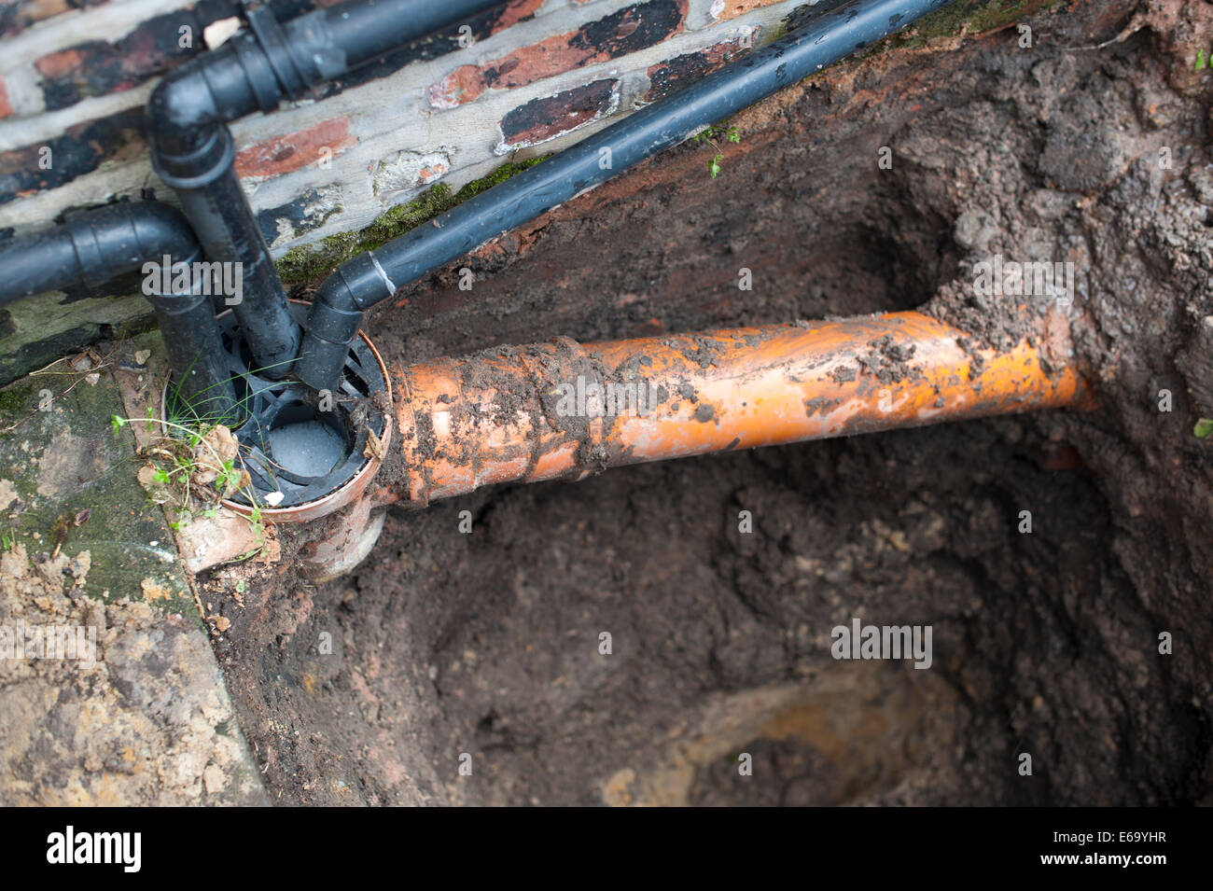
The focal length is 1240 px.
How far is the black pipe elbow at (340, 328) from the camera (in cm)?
91.2
